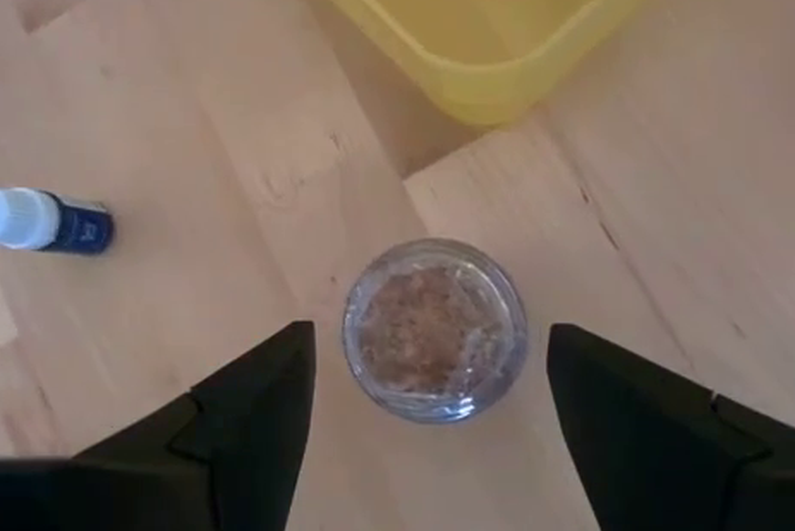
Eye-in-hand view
Prompt: Would moving the gripper 13 centimetres in its pointing direction leave it still before the small white-capped bottle seen at <23, 219>?
Response: No.

Prompt: is the gripper right of the small white-capped bottle seen at <23, 219>
Response: Yes.

Prompt: How much more forward travel do the fingers need to be level with the yellow plastic tray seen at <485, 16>? No need to be exact. Spell it out.
Response: Nine centimetres.

